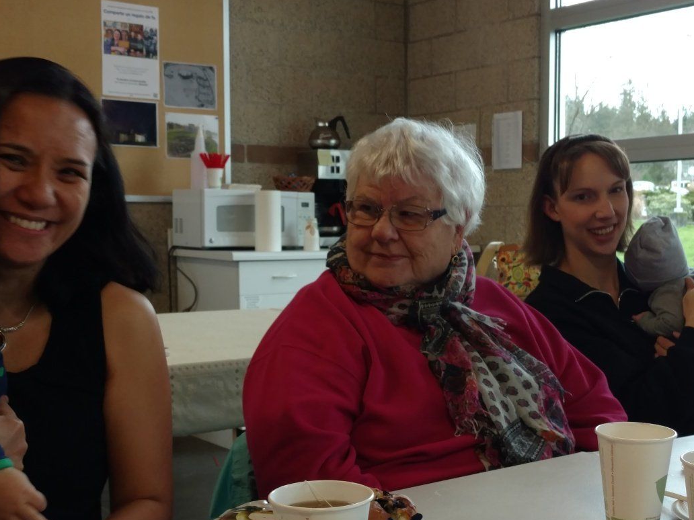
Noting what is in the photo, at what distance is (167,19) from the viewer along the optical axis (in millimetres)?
4794

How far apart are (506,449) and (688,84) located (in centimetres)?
308

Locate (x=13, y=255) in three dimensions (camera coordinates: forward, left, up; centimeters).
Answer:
(145, 50, 0)

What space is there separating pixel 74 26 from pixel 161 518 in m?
3.58

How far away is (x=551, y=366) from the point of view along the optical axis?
1.87 meters

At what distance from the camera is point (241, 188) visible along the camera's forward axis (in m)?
4.58

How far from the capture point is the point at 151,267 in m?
1.63

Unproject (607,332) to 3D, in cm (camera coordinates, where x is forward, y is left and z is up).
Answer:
(220, -63, -18)

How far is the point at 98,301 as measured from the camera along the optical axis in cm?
155

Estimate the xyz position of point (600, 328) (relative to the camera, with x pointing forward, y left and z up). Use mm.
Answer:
(2205, -618, -166)

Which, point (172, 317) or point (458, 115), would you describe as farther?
point (458, 115)

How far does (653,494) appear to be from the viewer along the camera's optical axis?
1118mm

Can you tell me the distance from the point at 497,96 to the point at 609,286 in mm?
2655

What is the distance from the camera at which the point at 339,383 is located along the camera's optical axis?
1.52 m

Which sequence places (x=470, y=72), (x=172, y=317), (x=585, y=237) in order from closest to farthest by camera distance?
(x=585, y=237)
(x=172, y=317)
(x=470, y=72)

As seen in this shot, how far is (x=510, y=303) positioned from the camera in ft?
6.27

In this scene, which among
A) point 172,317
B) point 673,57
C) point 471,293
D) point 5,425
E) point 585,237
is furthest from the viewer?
point 673,57

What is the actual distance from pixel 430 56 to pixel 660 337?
346cm

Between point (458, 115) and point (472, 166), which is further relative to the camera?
point (458, 115)

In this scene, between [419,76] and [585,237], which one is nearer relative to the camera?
[585,237]

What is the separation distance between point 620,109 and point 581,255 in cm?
231

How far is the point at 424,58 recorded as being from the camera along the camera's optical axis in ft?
17.8

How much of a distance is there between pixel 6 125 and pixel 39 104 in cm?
6
